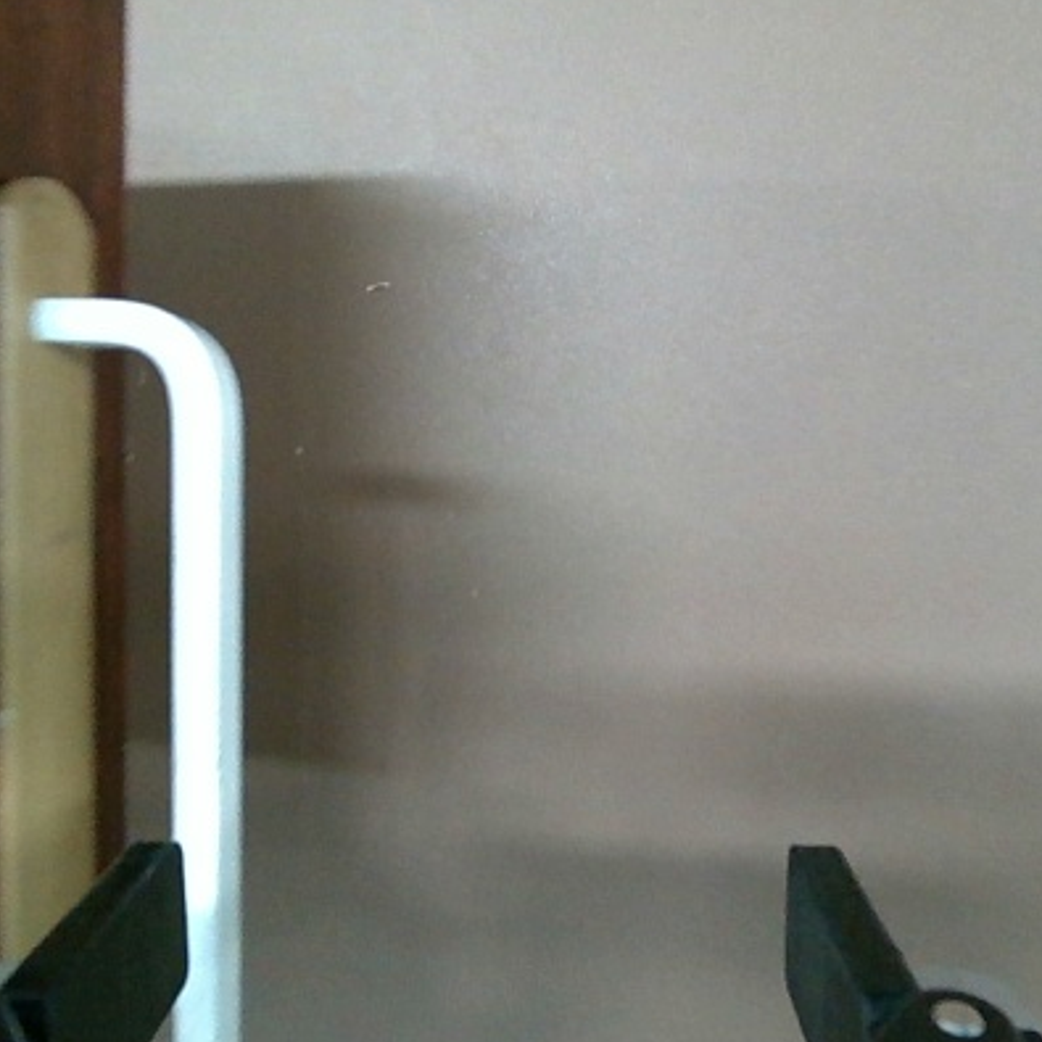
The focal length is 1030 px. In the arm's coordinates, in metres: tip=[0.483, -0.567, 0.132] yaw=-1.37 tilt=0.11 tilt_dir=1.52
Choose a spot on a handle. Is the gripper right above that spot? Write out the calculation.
Handle: at (204, 394)
Where the gripper would land: (573, 660)
Offset right in the picture ~ -0.048 m
Offset up in the picture ~ 0.077 m
Picture right, in the arm's axes = (cos(yaw), sin(yaw)) = (cos(-1.37), sin(-1.37)) = (0.199, -0.980)
Picture up, in the arm's axes = (-sin(yaw), cos(yaw)) = (0.980, 0.199)
Move = offset right * picture right + offset up * picture up = -0.048 * (0.199, -0.980) + 0.077 * (0.980, 0.199) = (0.066, 0.062) m
Goal = tip + move = (0.483, -0.567) + (0.066, 0.062) = (0.549, -0.505) m
Distance to move = sqrt(0.066**2 + 0.062**2) = 0.091 m
Lined up (within 0.02 m)? 0.091 >= 0.02, so no
